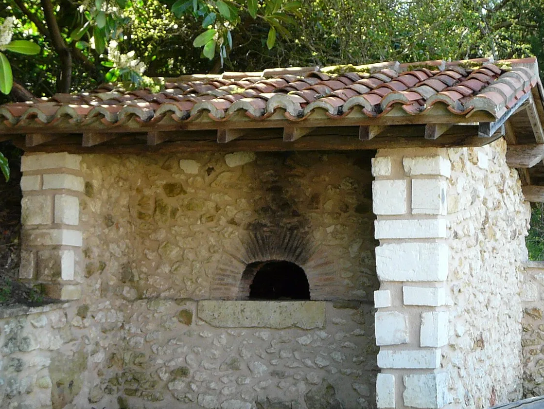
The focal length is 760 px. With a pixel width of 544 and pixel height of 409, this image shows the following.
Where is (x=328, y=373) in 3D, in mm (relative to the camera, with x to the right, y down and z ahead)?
(482, 1437, 6393)

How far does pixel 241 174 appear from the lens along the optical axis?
6.82m

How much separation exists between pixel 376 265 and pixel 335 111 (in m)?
1.24

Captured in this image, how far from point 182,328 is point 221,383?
619 mm

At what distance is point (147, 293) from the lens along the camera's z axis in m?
7.11

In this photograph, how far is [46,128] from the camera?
5.93 meters

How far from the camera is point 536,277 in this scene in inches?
319

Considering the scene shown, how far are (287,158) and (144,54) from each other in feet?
14.5

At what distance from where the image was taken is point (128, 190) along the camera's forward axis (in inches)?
283

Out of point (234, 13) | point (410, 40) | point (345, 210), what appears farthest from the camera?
point (410, 40)

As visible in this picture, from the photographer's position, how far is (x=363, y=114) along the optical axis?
5.04 m

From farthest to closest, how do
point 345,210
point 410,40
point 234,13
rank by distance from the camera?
1. point 410,40
2. point 345,210
3. point 234,13

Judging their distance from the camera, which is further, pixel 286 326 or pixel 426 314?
pixel 286 326

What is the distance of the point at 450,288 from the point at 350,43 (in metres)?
5.28

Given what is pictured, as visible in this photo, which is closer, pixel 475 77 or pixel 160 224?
pixel 475 77

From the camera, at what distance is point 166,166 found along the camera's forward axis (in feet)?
23.4

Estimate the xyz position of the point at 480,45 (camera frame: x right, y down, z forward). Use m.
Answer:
(2.84, -2.15, 10.50)

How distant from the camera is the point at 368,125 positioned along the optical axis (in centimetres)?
514

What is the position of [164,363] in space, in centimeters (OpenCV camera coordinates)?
(-98, 145, 693)

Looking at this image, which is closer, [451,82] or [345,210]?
[451,82]

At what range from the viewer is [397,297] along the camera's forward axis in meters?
5.37

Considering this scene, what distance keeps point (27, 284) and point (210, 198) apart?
172 centimetres

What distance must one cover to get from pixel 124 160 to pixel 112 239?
74 cm
